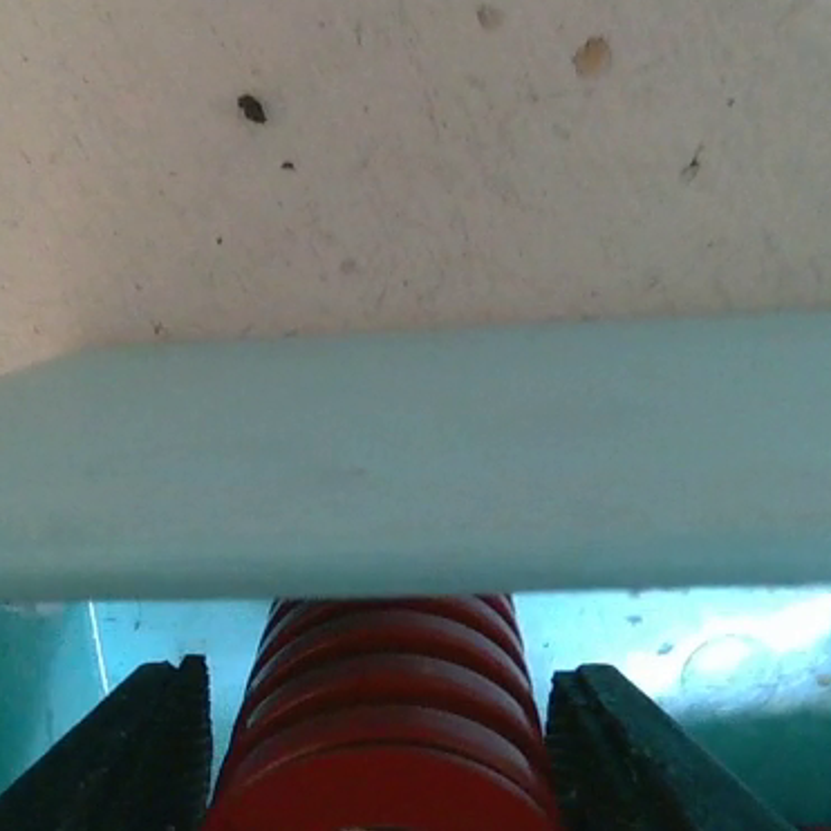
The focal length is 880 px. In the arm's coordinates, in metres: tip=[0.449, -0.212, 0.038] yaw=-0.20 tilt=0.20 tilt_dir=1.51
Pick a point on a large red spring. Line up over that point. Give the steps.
Large red spring: at (384, 805)
Going straight down, the gripper lands at: (388, 714)
Gap right in the picture ≈ 0.001 m
Gap up in the picture ≈ 0.011 m (measured parallel to the ground, though from here the point appears below the landing spot)
Picture right, in the arm's axes = (cos(yaw), sin(yaw)) = (cos(-0.20), sin(-0.20)) = (0.980, -0.199)
Picture up, in the arm's axes = (-sin(yaw), cos(yaw)) = (0.199, 0.980)
Move = gap right × picture right + gap up × picture up = 0.001 × (0.980, -0.199) + 0.011 × (0.199, 0.980) = (0.003, 0.011) m
Target = tip + move = (0.449, -0.212) + (0.003, 0.011) = (0.452, -0.201) m
Length of the move = √(0.003² + 0.011²) = 0.011 m
Lined up already (within 0.02 m)? 0.011 < 0.02, so yes
